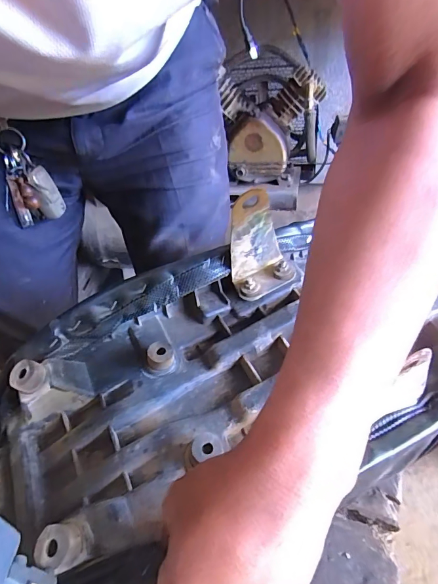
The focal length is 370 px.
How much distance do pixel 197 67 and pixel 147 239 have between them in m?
0.22

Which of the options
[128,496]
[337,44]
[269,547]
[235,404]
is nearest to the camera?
[269,547]

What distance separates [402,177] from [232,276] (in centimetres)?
21.8

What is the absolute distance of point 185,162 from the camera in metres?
0.48

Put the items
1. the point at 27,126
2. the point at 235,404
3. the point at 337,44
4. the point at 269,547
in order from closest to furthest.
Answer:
the point at 269,547 → the point at 235,404 → the point at 27,126 → the point at 337,44

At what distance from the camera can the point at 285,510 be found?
182 millimetres

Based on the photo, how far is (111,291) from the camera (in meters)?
0.36

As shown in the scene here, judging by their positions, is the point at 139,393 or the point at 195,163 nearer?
the point at 139,393

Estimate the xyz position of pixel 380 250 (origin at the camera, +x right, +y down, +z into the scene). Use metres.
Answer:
(0.088, -0.023, 0.202)

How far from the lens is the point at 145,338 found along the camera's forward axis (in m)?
0.37

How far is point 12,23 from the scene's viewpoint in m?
0.15

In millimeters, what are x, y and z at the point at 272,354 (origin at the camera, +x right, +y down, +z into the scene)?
(53, 61, 368)

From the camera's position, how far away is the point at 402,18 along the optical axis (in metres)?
0.18

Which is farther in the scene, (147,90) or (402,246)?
(147,90)

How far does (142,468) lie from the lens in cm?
29.9

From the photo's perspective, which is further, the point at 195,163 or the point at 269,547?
the point at 195,163

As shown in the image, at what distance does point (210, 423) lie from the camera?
323 mm

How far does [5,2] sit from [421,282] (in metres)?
0.24

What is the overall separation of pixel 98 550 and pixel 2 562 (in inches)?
2.41

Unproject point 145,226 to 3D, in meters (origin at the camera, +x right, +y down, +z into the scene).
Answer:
(-0.100, -0.090, 0.504)

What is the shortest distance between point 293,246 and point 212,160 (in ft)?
0.57

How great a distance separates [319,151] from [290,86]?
25.7 cm

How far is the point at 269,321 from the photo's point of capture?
36.7 cm
